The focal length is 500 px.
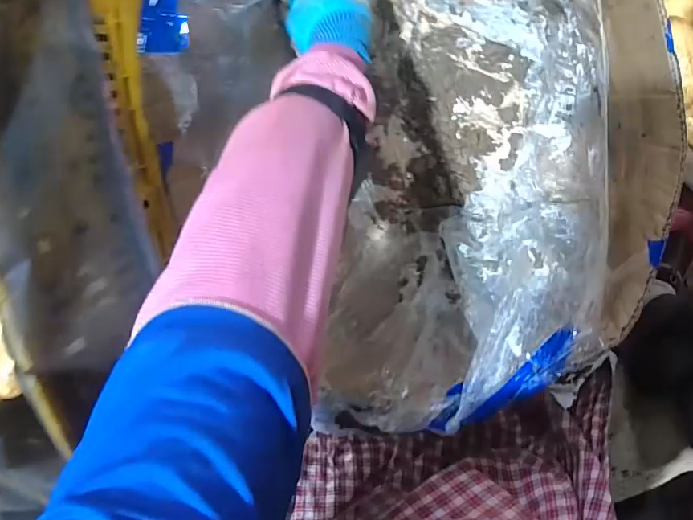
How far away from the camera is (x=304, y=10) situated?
451 millimetres

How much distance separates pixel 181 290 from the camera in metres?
0.233

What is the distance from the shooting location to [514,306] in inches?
14.18

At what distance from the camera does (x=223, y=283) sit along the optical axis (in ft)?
0.759

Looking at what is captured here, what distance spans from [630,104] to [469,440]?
1.185 ft

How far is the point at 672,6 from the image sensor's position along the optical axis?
14.28 inches

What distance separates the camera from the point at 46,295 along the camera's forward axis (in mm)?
257

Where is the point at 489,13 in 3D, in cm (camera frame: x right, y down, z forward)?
(14.9, -26.1, 46.1)

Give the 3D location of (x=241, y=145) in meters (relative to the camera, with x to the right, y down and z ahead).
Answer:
(-0.068, -0.073, 0.308)

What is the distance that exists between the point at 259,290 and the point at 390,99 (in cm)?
38.5

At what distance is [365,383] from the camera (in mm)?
392

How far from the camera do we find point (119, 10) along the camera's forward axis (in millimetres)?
348

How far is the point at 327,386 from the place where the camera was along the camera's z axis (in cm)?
39.1

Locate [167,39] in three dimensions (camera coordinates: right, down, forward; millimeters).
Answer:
(-144, -172, 346)
